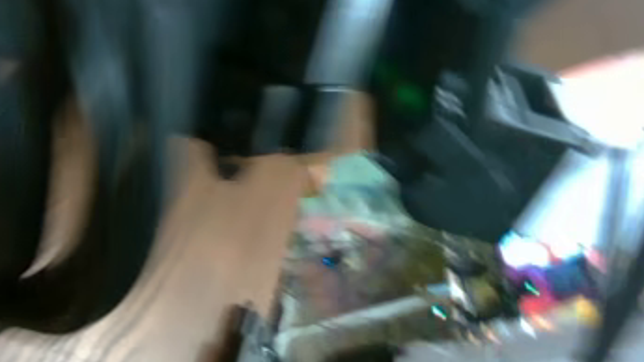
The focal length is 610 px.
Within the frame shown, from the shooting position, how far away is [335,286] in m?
2.62

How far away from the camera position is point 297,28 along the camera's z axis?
0.471 feet

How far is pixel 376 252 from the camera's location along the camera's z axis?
2.63 m

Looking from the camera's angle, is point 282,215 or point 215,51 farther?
point 282,215

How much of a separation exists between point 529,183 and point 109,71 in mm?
189

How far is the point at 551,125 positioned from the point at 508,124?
0.079 feet

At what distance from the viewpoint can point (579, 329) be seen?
380 millimetres

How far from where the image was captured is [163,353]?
1.432 feet

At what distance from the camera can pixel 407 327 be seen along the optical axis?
2436 millimetres

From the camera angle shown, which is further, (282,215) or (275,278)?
(282,215)

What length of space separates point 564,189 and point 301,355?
94.64 inches

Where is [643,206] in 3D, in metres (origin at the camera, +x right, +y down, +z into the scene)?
(0.140, 0.012, 0.273)

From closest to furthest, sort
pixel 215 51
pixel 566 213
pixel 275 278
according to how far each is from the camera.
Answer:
pixel 215 51, pixel 566 213, pixel 275 278

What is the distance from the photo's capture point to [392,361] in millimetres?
411

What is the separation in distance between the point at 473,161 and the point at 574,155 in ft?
0.15

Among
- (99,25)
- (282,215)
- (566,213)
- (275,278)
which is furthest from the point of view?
(282,215)

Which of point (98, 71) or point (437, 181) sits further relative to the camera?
point (437, 181)

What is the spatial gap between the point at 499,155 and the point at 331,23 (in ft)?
0.38

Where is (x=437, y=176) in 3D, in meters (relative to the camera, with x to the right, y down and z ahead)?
(0.043, -0.001, 0.231)

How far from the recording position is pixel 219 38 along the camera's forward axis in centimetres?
14.2

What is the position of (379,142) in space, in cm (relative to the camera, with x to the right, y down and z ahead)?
(2.1, -1.4, 22.6)

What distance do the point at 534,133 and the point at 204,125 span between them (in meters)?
0.14

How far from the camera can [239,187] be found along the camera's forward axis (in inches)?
26.09
